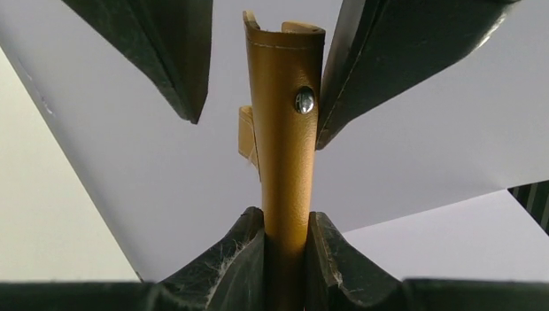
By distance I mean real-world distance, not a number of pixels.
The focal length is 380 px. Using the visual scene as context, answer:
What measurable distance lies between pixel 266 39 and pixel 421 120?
0.807 m

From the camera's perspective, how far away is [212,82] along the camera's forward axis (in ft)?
2.351

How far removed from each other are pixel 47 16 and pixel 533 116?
1.005m

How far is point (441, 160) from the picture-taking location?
2.931 feet

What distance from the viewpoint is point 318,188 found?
876 millimetres

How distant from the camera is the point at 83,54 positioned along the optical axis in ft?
2.158

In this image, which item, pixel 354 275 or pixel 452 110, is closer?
pixel 354 275

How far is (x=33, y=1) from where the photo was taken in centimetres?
60.8

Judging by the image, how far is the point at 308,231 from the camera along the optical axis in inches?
4.51

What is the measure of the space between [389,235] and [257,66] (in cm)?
92.4

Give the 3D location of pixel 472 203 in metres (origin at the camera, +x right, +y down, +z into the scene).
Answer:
(0.519, 0.125, 0.969)

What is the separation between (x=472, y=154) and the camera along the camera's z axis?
2.943ft

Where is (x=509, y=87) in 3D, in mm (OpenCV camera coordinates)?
(516, -150, 813)

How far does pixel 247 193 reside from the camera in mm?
856

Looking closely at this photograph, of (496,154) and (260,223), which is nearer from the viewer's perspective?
(260,223)

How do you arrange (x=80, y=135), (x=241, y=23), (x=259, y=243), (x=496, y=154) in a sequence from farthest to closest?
1. (x=496, y=154)
2. (x=80, y=135)
3. (x=241, y=23)
4. (x=259, y=243)

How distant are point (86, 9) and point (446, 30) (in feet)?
0.248

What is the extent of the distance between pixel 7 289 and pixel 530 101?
1021mm

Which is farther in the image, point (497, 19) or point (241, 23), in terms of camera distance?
point (241, 23)

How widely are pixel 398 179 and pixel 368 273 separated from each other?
0.867 meters

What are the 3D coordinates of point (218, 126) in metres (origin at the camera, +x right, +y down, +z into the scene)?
(-0.110, -0.057, 0.763)

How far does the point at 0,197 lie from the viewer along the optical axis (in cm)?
51.8

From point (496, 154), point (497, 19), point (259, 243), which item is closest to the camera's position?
point (497, 19)
